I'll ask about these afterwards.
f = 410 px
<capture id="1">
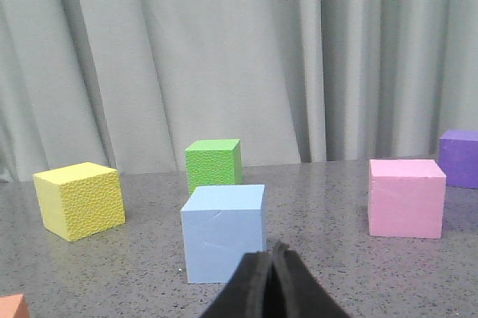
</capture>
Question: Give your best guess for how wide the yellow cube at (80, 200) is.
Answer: 3.3 in

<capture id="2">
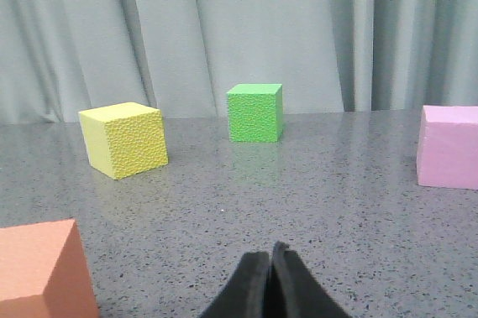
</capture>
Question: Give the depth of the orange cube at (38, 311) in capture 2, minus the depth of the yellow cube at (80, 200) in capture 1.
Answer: -9.8 in

